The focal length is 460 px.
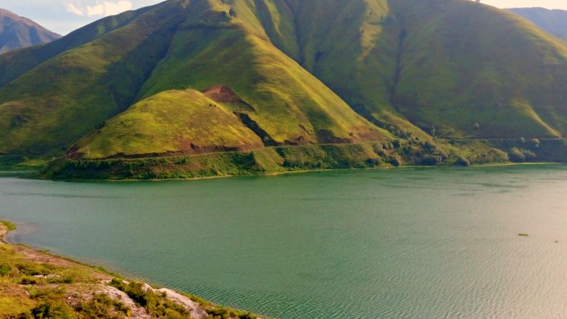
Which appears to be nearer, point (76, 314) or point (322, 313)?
point (76, 314)

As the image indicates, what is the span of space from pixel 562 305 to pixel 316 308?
105 ft

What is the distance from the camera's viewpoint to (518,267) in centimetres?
7806

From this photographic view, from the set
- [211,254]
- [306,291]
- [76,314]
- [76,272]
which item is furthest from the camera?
[211,254]

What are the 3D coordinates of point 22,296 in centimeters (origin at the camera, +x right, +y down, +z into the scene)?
(-1982, 1041, 3308)

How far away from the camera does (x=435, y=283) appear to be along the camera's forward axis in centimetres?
6824

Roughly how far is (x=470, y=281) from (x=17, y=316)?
201ft

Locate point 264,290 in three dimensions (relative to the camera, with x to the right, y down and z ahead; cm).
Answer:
(-271, 1797, 6275)

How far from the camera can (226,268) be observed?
233 ft

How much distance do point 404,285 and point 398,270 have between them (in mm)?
6551

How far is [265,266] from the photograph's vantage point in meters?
73.2

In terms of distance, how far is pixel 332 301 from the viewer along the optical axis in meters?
59.8

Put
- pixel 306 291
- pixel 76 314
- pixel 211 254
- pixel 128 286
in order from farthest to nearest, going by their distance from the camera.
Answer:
pixel 211 254 > pixel 306 291 > pixel 128 286 > pixel 76 314

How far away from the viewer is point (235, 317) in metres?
43.8

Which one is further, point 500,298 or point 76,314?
point 500,298

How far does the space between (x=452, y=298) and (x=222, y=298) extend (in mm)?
30285

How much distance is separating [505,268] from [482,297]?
16.3 m

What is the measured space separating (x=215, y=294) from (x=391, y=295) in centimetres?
2348

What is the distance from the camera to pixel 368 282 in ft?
221

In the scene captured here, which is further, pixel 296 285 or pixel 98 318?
pixel 296 285

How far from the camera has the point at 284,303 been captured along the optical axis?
2308 inches

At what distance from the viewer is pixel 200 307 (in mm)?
43163

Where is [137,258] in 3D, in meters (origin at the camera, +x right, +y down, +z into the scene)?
(-24.39, 16.52, 74.74)
